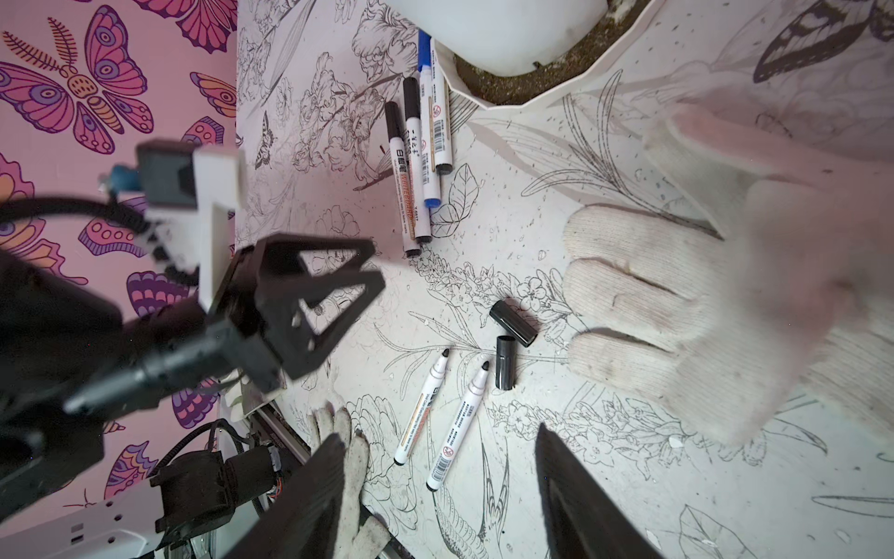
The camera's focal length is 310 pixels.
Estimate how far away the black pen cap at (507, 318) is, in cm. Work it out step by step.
Physical size ≈ 3.5 cm
Edges: (493, 305), (533, 341)
Size in the image = √((533 − 493)² + (341 − 305)²) = 54 px
Distance = focal length × physical size ÷ size in the image = 310 × 3.5 ÷ 54 = 20.1 cm
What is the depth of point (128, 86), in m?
0.526
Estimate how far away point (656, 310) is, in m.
0.167
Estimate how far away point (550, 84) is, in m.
0.201
